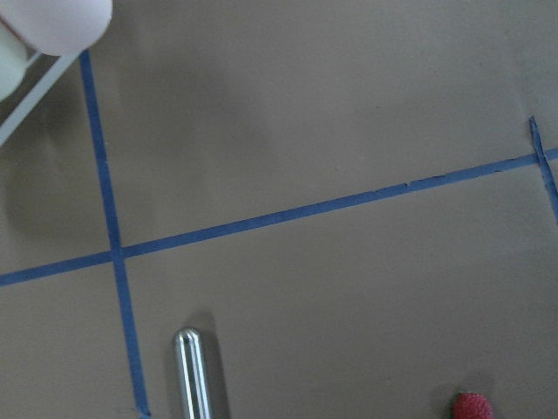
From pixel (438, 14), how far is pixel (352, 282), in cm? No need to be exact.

28 centimeters

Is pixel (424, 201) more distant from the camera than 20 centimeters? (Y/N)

Y

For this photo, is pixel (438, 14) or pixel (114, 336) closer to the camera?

Pixel (114, 336)

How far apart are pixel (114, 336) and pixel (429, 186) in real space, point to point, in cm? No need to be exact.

31 centimeters

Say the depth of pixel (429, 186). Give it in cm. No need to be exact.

38 centimeters

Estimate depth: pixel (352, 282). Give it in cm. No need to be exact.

36 centimeters

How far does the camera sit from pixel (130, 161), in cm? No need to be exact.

37 centimeters

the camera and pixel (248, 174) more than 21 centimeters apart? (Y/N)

Y

